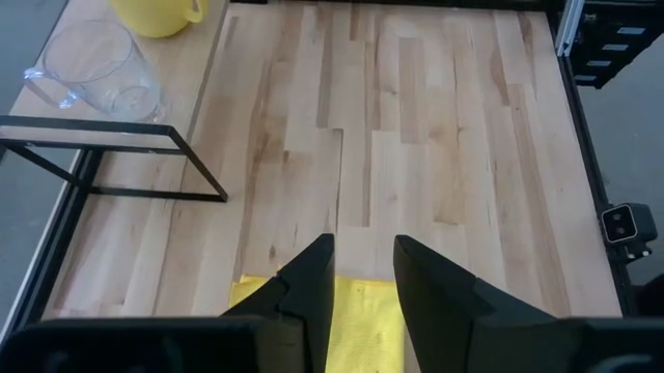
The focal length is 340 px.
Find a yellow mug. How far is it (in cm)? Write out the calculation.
Pixel: (156, 17)
Opposite edges: (121, 19), (201, 19)
Span in pixels = 201 − 121 = 80 px
Actual span ≈ 8.6 cm
Depth = focal length × actual span / span in pixels = 340 × 8.6 / 80 = 36.5 cm
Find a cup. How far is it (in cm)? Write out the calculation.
Pixel: (93, 61)
Opposite edges: (92, 107), (110, 22)
Span in pixels = √((110 − 92)² + (107 − 22)²) = 87 px
Actual span ≈ 8.2 cm
Depth = focal length × actual span / span in pixels = 340 × 8.2 / 87 = 32.0 cm
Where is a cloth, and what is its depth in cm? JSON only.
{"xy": [365, 350], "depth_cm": 39.7}
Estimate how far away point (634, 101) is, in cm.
149.9
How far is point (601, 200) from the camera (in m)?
0.486
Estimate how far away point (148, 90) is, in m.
0.330
